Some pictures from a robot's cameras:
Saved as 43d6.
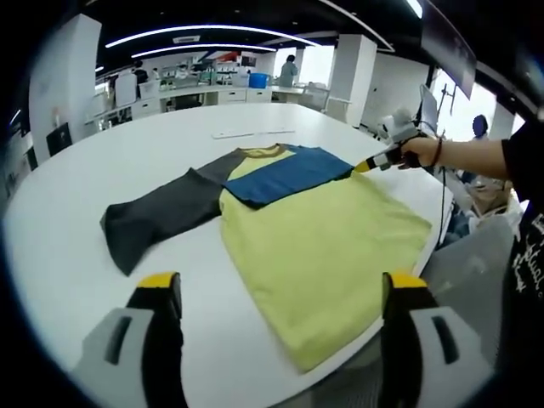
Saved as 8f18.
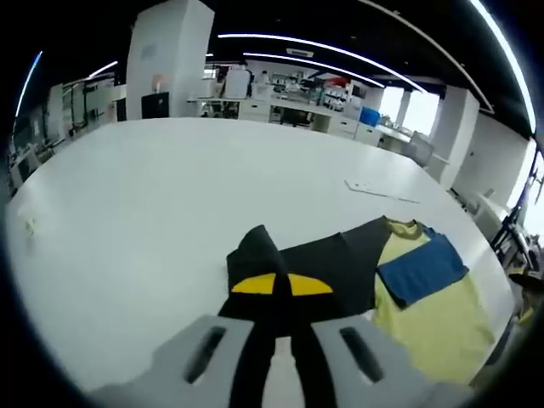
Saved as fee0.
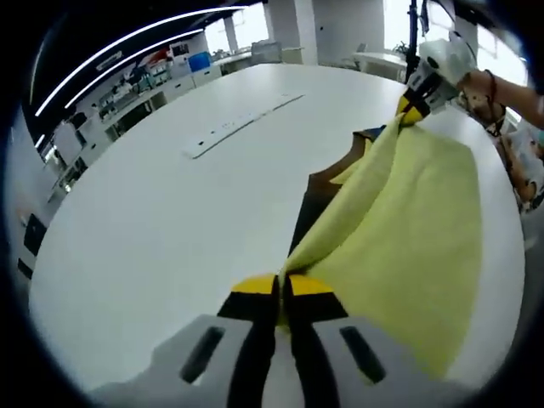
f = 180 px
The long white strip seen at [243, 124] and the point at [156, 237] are 9.3in apart.
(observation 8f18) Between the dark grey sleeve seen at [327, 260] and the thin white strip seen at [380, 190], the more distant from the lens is the thin white strip.
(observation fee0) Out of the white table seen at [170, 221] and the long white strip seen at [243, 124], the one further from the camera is the long white strip.
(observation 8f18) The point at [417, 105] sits 161.6in from the camera.
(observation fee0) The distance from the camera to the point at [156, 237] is 6.6in.
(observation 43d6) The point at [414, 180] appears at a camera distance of 18.7in.
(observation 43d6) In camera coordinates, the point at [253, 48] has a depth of 200.3in.
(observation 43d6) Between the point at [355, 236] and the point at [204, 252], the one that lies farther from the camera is the point at [355, 236].
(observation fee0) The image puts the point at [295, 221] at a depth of 6.4in.
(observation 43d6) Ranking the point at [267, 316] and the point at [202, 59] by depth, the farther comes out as the point at [202, 59].
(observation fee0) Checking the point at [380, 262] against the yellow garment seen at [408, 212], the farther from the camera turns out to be the yellow garment seen at [408, 212].
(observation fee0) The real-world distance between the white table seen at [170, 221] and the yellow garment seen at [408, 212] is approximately 10.1in.
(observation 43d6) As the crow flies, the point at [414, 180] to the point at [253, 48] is 297.0in.
